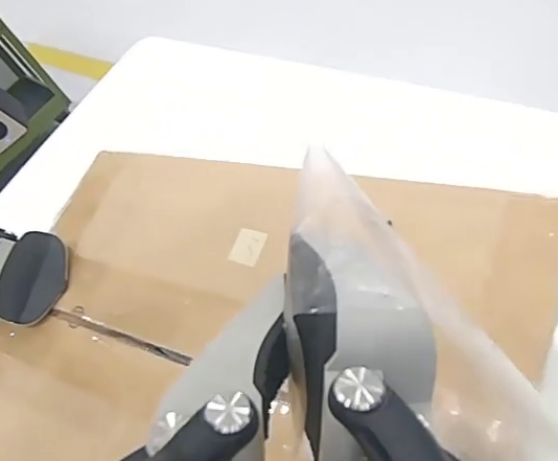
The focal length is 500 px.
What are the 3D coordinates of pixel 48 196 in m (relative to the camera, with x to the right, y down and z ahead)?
(-0.292, -0.042, 0.640)

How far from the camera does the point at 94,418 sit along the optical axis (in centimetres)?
25.4

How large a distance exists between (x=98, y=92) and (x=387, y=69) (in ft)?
3.456

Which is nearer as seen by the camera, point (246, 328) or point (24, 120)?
point (246, 328)

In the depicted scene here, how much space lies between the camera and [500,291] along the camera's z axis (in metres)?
0.209

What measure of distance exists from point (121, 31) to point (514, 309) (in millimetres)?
2374

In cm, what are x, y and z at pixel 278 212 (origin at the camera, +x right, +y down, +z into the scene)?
(-0.3, -0.9, 28.6)

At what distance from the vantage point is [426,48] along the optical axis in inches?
61.06

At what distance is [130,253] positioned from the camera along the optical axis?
0.312 meters

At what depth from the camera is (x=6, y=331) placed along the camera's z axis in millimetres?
316

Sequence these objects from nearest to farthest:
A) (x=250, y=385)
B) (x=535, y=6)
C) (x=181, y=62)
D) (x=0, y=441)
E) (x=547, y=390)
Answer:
(x=250, y=385), (x=0, y=441), (x=547, y=390), (x=181, y=62), (x=535, y=6)

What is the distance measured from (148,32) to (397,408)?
7.640 ft

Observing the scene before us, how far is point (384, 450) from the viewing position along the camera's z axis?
7.1 centimetres

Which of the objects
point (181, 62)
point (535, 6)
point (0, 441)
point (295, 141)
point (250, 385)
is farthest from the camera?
point (535, 6)

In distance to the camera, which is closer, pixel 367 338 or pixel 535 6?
pixel 367 338

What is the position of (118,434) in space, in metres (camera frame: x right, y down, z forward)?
(-0.082, 0.101, 0.243)

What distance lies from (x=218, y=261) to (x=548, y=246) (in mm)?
169

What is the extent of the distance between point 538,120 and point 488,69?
1.106m

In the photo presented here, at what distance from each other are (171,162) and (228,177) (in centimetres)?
4.8

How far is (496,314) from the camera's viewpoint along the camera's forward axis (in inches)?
8.06

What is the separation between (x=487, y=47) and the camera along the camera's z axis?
1.471 metres

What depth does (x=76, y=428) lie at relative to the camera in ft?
0.834

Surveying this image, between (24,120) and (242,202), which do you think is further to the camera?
(24,120)
